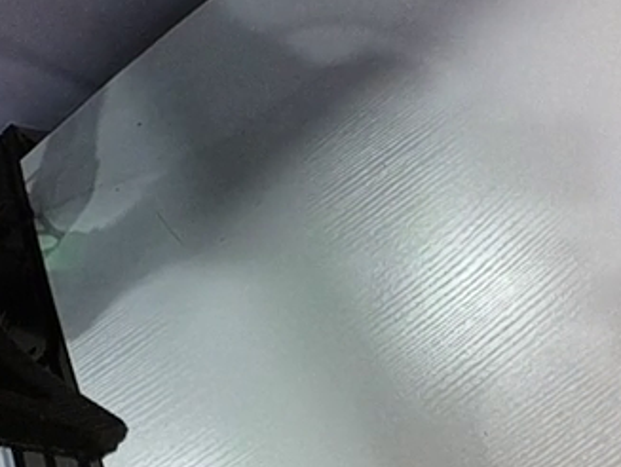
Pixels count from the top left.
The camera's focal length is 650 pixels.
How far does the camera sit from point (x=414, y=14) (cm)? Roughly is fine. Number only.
48
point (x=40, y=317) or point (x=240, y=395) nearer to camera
point (x=240, y=395)
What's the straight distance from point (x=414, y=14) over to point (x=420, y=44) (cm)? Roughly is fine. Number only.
3
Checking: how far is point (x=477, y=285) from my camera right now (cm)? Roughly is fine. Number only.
36
